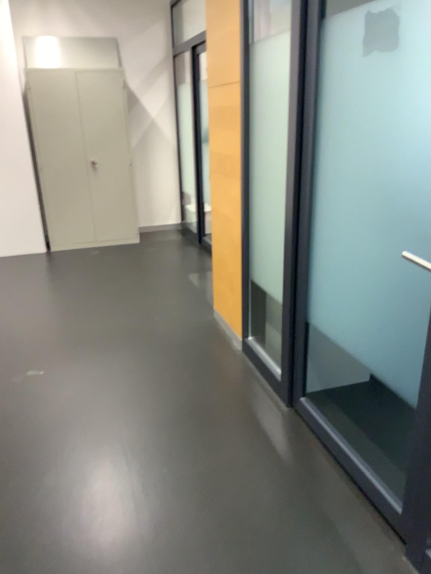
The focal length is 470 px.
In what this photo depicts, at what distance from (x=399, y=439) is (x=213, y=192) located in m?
1.86

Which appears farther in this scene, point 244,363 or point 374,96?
point 244,363

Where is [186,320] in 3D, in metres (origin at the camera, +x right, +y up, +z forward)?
(-0.21, -0.29, 3.45)

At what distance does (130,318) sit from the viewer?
11.5 feet

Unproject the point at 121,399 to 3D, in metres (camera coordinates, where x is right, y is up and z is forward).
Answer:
(-0.50, -0.63, 2.52)

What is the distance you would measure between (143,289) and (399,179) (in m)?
2.89

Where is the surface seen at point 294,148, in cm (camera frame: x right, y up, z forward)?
(32, 54, 192)

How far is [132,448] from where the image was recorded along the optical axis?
2.14 meters

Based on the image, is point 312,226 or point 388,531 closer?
point 388,531

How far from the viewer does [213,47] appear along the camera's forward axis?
9.29ft

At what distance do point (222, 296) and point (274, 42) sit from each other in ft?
5.26

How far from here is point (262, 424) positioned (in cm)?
229

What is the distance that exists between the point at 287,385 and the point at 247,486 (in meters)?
0.58

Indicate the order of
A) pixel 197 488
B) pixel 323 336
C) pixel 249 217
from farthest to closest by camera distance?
1. pixel 249 217
2. pixel 323 336
3. pixel 197 488

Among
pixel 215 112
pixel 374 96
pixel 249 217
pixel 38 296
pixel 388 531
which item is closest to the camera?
pixel 374 96

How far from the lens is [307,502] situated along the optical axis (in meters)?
1.82

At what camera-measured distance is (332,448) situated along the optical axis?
2.02 metres

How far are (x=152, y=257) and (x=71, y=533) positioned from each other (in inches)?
135

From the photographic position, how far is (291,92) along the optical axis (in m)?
1.88

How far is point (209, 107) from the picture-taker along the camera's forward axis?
294cm

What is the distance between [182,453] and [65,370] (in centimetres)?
105

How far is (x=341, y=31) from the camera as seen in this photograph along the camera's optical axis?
2184mm
